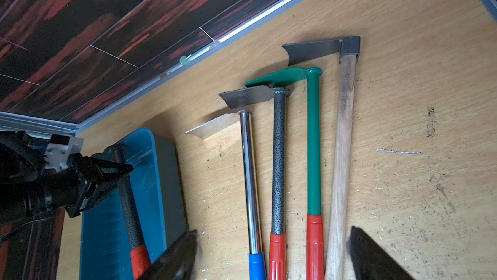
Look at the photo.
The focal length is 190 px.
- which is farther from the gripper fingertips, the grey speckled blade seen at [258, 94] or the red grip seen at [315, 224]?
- the grey speckled blade
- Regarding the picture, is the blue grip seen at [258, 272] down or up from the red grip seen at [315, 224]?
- down
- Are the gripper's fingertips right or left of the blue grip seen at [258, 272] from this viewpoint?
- right
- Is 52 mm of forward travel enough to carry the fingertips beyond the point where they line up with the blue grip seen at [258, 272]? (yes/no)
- no
